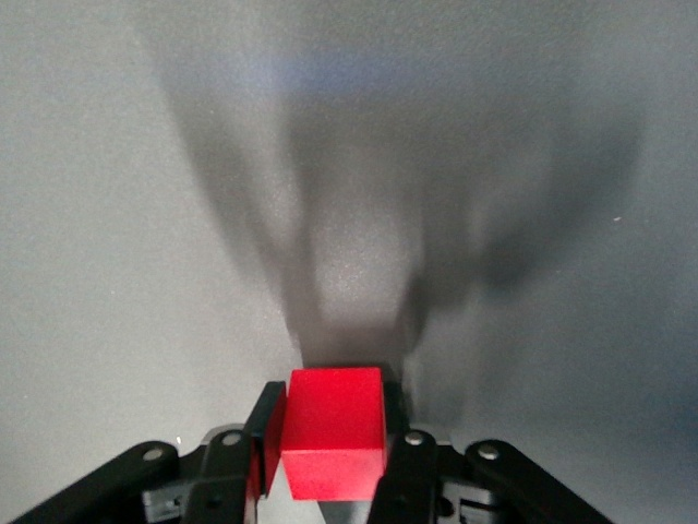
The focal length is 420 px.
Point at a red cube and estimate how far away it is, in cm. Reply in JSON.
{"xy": [333, 439], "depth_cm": 12.9}
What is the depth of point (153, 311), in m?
0.17
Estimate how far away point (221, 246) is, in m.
0.15
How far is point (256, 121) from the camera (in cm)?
12.9
